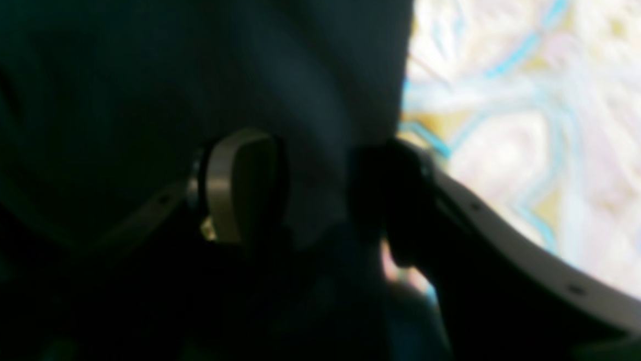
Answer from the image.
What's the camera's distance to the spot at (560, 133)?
11.3 cm.
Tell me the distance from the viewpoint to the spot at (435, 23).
11.2 cm.
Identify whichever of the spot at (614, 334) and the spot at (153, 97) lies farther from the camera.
The spot at (153, 97).
